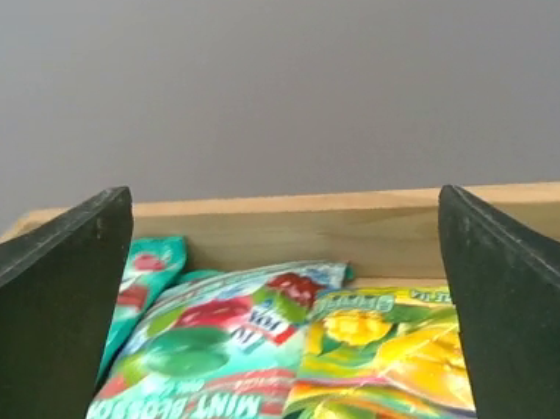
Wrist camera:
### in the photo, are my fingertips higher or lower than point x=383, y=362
higher

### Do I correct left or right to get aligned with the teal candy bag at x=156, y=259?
left

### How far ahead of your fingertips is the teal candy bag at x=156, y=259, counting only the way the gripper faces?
88 millimeters

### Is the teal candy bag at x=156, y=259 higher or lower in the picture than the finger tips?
lower

